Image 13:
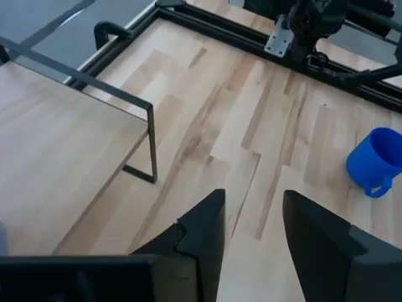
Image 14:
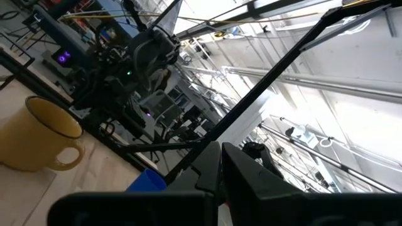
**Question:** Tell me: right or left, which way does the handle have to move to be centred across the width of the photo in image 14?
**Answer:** Right.

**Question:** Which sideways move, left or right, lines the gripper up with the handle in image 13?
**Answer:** Right.

